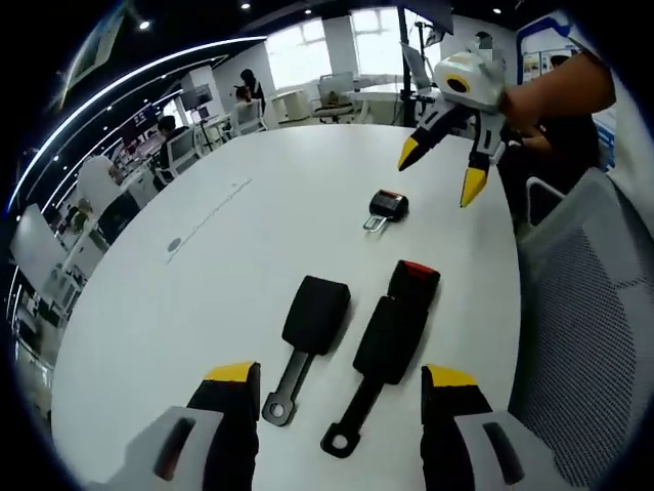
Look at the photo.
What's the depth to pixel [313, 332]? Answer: Approximately 19.2 cm.
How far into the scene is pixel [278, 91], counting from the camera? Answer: Its depth is about 376.8 cm.
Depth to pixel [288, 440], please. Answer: Roughly 13.7 cm from the viewpoint.
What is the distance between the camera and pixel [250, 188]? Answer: I'd say 46.9 cm.
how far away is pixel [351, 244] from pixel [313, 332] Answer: approx 13.7 cm
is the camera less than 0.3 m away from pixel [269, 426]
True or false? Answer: True.
